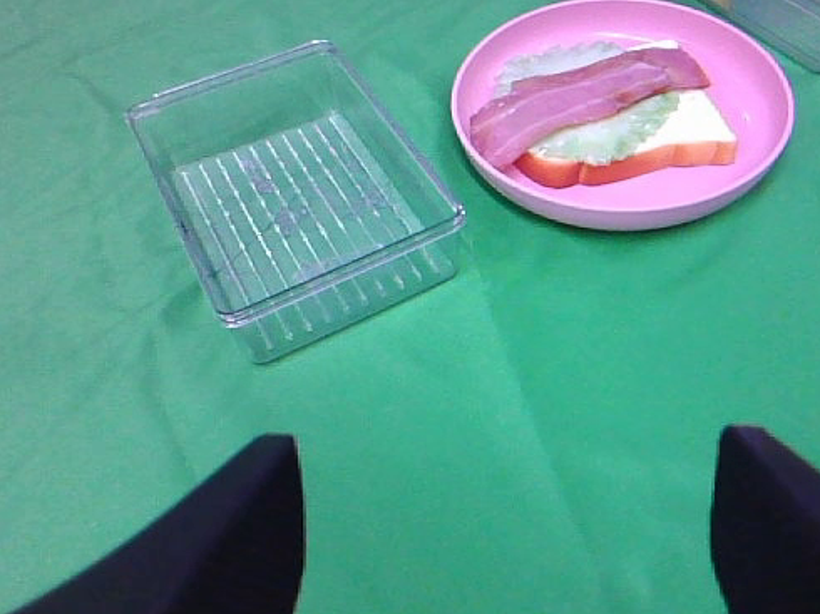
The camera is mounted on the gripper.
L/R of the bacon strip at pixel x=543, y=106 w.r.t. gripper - Right
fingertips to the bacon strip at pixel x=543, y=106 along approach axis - 41.1cm
